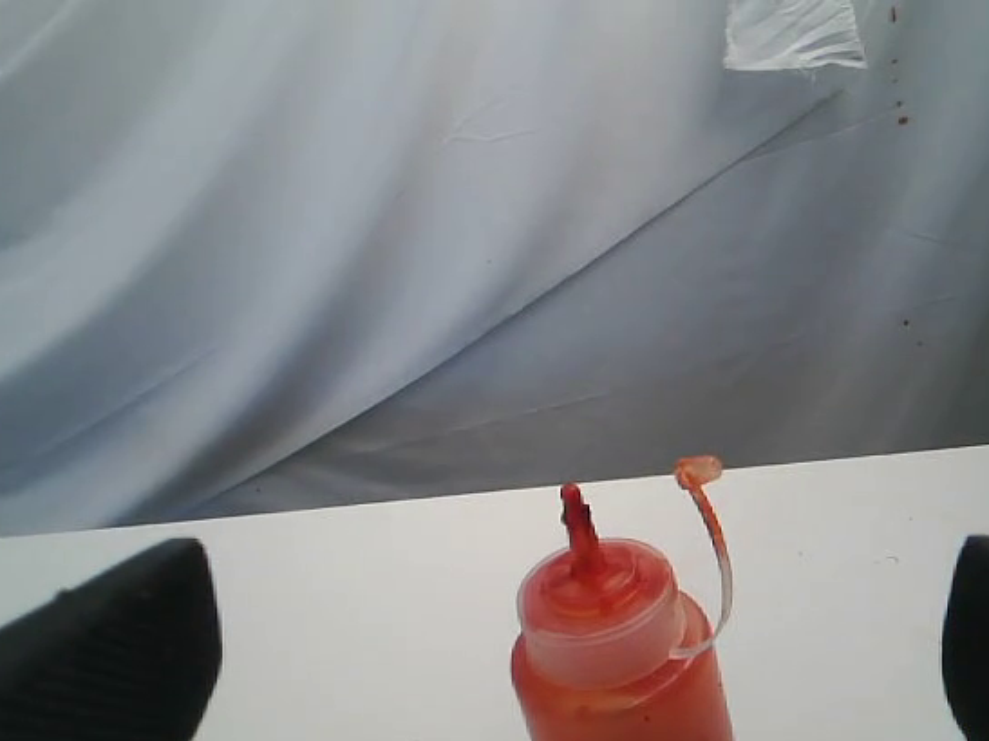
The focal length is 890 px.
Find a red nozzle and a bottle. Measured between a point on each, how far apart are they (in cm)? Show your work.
Red nozzle: pixel (575, 514), depth ≈ 28.8 cm
Bottle: pixel (612, 664), depth ≈ 27.9 cm
Gap across the image ≈ 4.7 cm
Depth gap = 28.8 − 27.9 = 0.9 cm
Straight-line distance = √(gap across the image² + depth gap²) = √(4.7² + 0.9²) = 4.8 cm
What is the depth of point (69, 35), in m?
1.091
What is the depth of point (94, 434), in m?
1.365
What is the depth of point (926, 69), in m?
1.008
